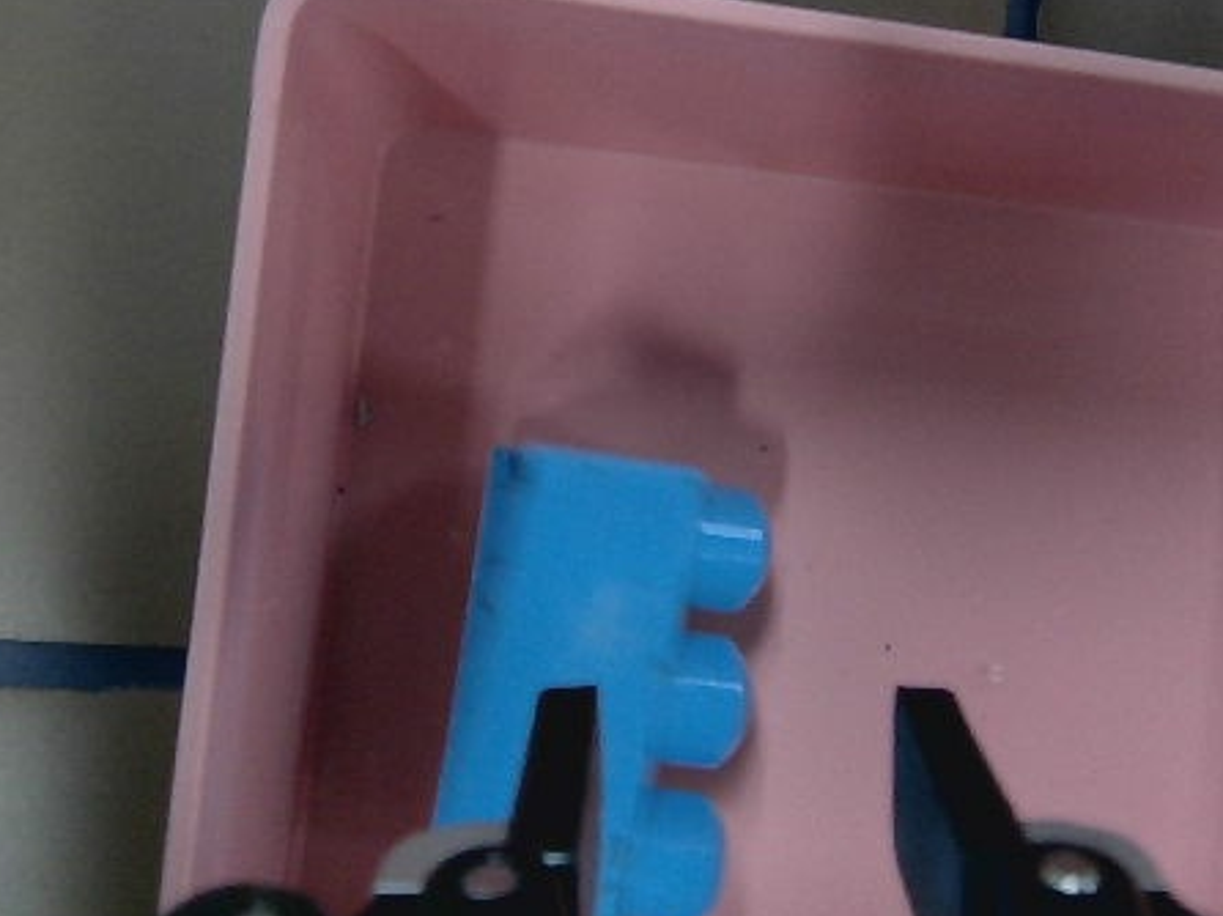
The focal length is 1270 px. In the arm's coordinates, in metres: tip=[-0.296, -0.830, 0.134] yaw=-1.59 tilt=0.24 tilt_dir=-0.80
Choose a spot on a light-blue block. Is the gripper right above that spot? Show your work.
Light-blue block: pixel (599, 549)
Spot straight below the gripper: (658, 616)
Gap right in the image: about -0.011 m
Gap up in the image: about 0.013 m
Image right, in the arm's axes = (cos(yaw), sin(yaw)) = (cos(-1.59), sin(-1.59)) = (-0.019, -1.000)
Image up, in the arm's axes = (-sin(yaw), cos(yaw)) = (1.000, -0.019)
Move = gap right * image right + gap up * image up = -0.011 * (-0.019, -1.000) + 0.013 * (1.000, -0.019) = (0.013, 0.011) m
Target = tip + move = (-0.296, -0.830) + (0.013, 0.011) = (-0.283, -0.819) m
Distance to move = sqrt(0.013^2 + 0.011^2) = 0.017 m
Lined up (within 0.02 m)? 0.017 < 0.02, so yes
